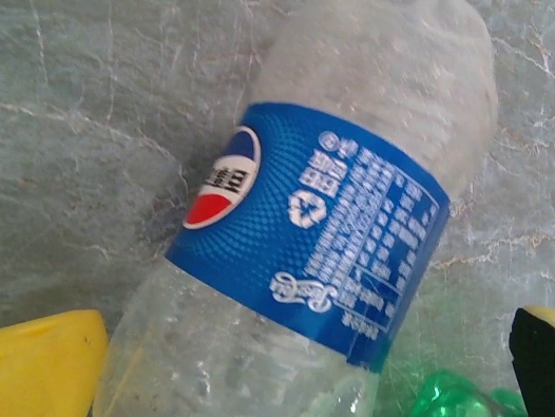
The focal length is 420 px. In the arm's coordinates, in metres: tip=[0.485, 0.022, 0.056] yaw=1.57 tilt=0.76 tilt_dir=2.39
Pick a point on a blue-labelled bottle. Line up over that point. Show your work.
Blue-labelled bottle: at (326, 228)
Where the gripper would land: (305, 329)
Offset right in the picture ≈ -0.005 m (measured parallel to the ground, though from here the point appears right of the landing spot)
Offset up in the picture ≈ 0.023 m
Picture right, in the arm's axes = (cos(yaw), sin(yaw)) = (cos(1.57), sin(1.57)) = (0.001, 1.000)
Picture up, in the arm's axes = (-sin(yaw), cos(yaw)) = (-1.000, 0.001)
Move = offset right × picture right + offset up × picture up = -0.005 × (0.001, 1.000) + 0.023 × (-1.000, 0.001) = (-0.023, -0.005) m
Target = tip + move = (0.485, 0.022) + (-0.023, -0.005) = (0.462, 0.017) m
Distance to move = √((-0.023)² + (-0.005)²) = 0.024 m
Lined up before moving (within 0.02 m)? 0.024 ≥ 0.02, so no
